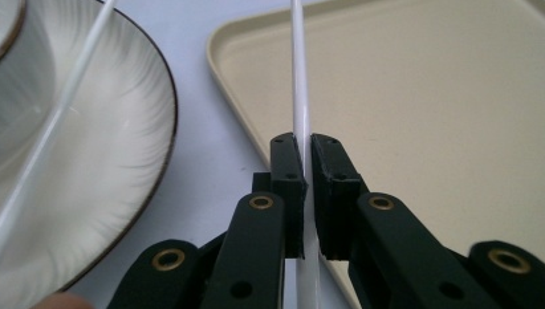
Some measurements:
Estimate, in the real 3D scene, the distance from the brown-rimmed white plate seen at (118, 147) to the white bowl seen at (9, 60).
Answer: 6.7 cm
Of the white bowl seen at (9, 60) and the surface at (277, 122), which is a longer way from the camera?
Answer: The surface at (277, 122)
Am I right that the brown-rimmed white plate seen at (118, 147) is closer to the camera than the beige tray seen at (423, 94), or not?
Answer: Yep
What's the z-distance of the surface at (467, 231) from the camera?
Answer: 17.3 cm
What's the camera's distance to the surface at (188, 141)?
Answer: 16.9 cm
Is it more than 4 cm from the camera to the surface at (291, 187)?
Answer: Yep
